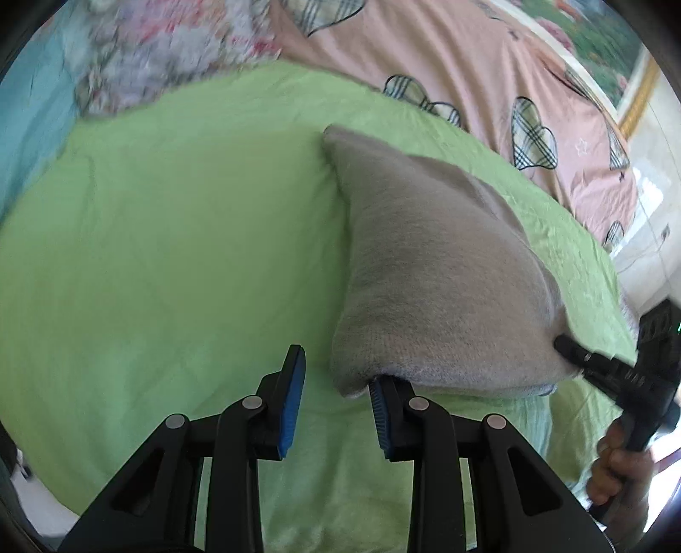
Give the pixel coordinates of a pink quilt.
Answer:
(489, 55)

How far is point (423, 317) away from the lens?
117 millimetres

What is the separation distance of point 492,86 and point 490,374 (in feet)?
2.034

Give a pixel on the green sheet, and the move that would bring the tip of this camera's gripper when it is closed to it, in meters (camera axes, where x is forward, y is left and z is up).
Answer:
(178,238), offset (0.026, 0.108, 0.068)

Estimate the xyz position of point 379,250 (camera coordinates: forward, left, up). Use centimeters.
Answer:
(15.4, -2.6, 2.1)

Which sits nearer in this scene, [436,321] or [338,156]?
[436,321]

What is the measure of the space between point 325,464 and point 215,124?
348 mm

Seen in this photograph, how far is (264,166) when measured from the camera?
232 mm

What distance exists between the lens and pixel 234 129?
10.06 inches

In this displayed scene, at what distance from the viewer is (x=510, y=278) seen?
6.21 inches

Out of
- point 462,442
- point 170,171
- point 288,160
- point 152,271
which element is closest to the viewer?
point 462,442

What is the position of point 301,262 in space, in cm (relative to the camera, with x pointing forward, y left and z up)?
(17.9, 2.3, 1.6)

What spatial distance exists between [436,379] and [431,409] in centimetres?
3.8

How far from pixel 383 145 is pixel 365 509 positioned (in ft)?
1.074

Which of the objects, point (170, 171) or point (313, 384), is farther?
point (170, 171)

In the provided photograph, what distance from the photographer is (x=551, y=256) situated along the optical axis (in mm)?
396

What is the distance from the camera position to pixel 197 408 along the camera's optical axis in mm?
108

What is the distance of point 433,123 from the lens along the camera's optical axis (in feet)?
1.506

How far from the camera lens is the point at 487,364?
0.117 m
